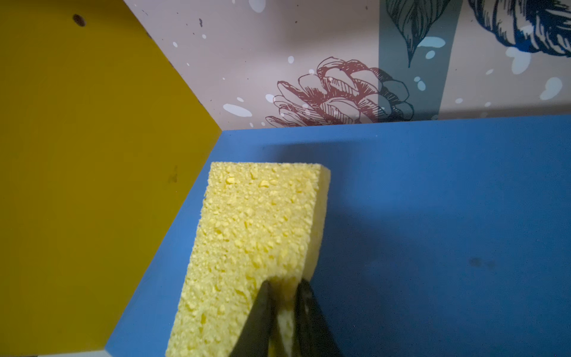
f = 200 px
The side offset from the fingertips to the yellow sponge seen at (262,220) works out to 11 mm left.
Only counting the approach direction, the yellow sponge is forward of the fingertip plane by 15 mm.
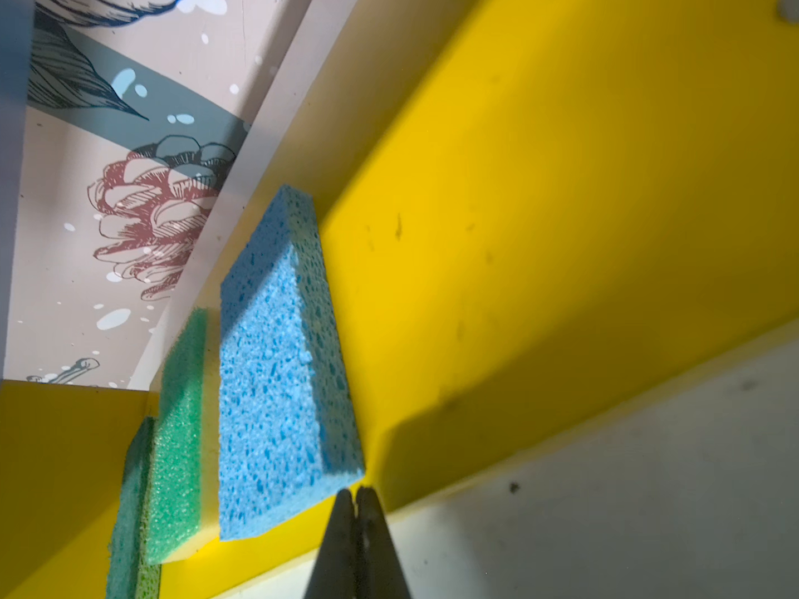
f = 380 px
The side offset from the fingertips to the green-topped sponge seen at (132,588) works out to 137 mm left.
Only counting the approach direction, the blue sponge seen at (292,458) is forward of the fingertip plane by 16 mm.
